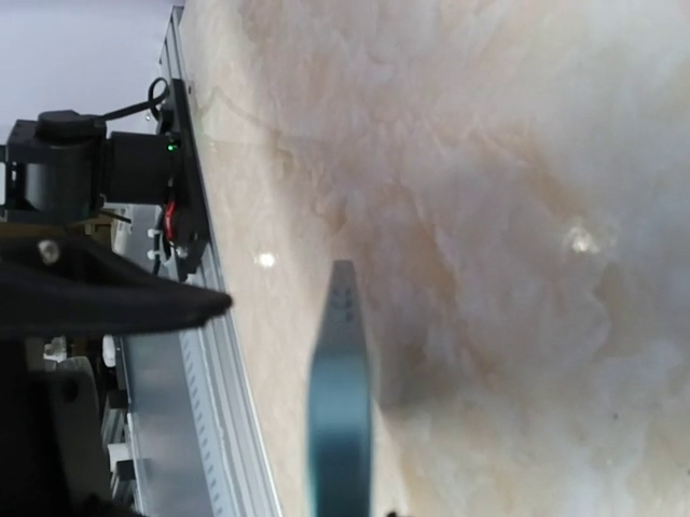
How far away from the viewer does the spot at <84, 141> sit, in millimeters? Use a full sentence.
Relative to the camera, the spot at <84, 141> sits at a depth of 396 millimeters.
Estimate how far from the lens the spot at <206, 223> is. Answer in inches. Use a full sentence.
From where the picture was taken, the spot at <206, 223> is about 16.3 inches away.
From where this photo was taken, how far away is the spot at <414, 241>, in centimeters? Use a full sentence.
Seen from the camera, the spot at <414, 241> lies at a depth of 19.2 centimeters.
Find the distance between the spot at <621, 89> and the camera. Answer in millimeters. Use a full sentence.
From the lens, the spot at <621, 89> is about 120 millimeters away.
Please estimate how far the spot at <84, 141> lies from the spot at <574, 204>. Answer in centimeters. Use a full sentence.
Between the spot at <84, 141> and the spot at <574, 204>, the distance is 37.5 centimeters.
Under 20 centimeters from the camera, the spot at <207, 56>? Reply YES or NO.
NO
